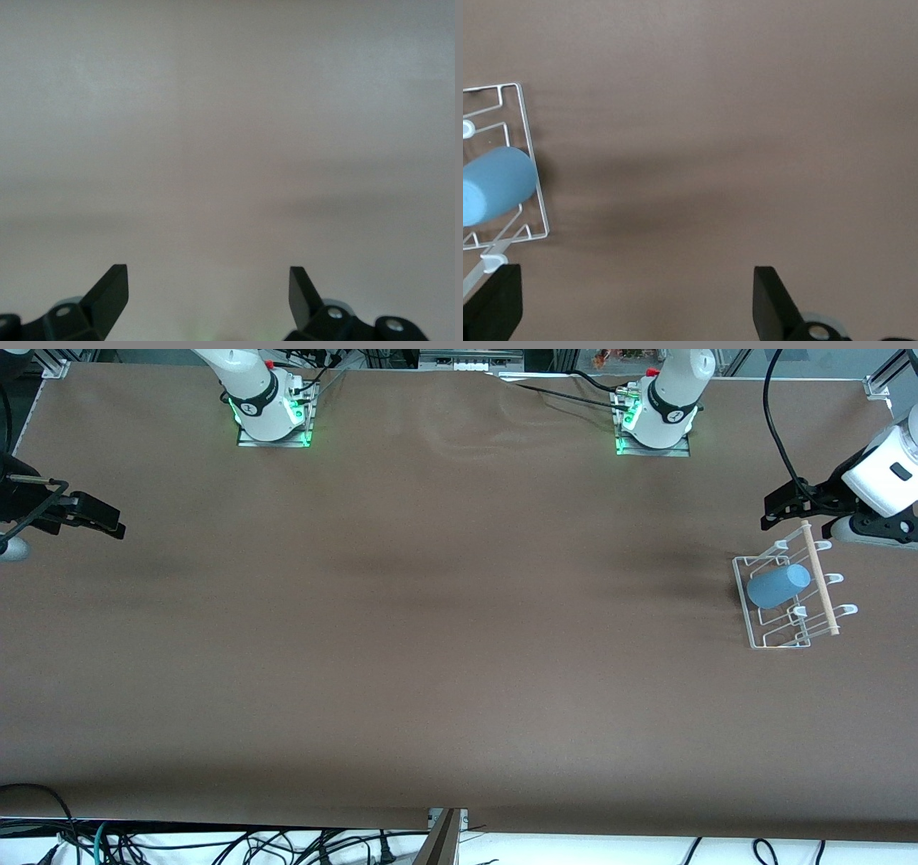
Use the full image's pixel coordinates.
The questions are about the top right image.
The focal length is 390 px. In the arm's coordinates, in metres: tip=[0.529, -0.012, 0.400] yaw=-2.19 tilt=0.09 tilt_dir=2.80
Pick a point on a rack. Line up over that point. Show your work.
Rack: at (527, 143)
Where the gripper would land: (650, 119)
Error right in the picture ≈ -0.176 m
Error up in the picture ≈ -0.029 m
Picture right, in the arm's axes = (cos(yaw), sin(yaw)) = (cos(-2.19), sin(-2.19)) = (-0.580, -0.814)
Picture up, in the arm's axes = (-sin(yaw), cos(yaw)) = (0.814, -0.580)
Move = error right × picture right + error up × picture up = -0.176 × (-0.580, -0.814) + (-0.029) × (0.814, -0.580) = (0.078, 0.160) m
New position = tip + move = (0.529, -0.012) + (0.078, 0.160) = (0.607, 0.148) m
Length of the move = √(0.078² + 0.160²) = 0.178 m
Lined up before moving (within 0.02 m)? 0.178 ≥ 0.02, so no
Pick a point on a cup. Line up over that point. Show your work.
Cup: at (487, 189)
Where the gripper would land: (650, 119)
Error right in the picture ≈ -0.175 m
Error up in the picture ≈ -0.049 m
Picture right, in the arm's axes = (cos(yaw), sin(yaw)) = (cos(-2.19), sin(-2.19)) = (-0.580, -0.814)
Picture up, in the arm's axes = (-sin(yaw), cos(yaw)) = (0.814, -0.580)
Move = error right × picture right + error up × picture up = -0.175 × (-0.580, -0.814) + (-0.049) × (0.814, -0.580) = (0.062, 0.171) m
New position = tip + move = (0.529, -0.012) + (0.062, 0.171) = (0.591, 0.159) m
Length of the move = √(0.062² + 0.171²) = 0.182 m
Lined up before moving (within 0.02 m)? 0.182 ≥ 0.02, so no
